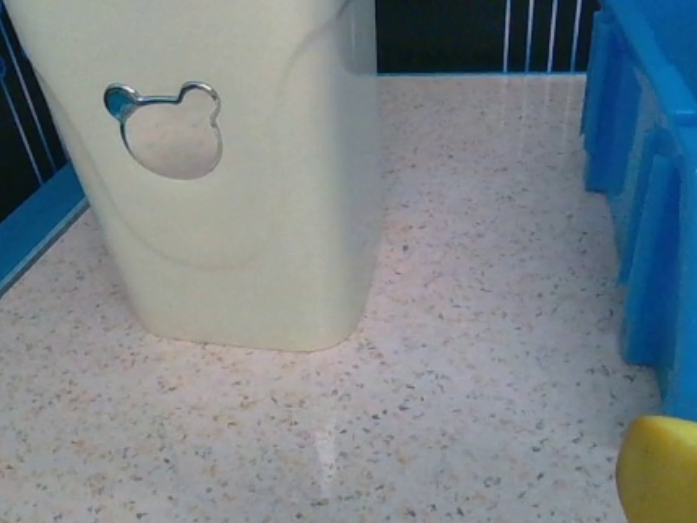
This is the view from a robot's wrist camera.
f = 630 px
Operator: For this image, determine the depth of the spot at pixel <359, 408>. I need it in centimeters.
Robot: The depth is 27.2 cm.
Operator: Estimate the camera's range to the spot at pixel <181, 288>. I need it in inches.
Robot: Around 11.3 in.
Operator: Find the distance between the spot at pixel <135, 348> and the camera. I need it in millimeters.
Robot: 309 mm, roughly.
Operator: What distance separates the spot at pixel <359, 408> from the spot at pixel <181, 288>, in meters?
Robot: Approximately 0.096 m.
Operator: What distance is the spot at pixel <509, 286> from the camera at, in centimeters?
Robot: 32.5 cm from the camera.
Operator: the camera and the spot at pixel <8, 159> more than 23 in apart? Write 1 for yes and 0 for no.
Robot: 0
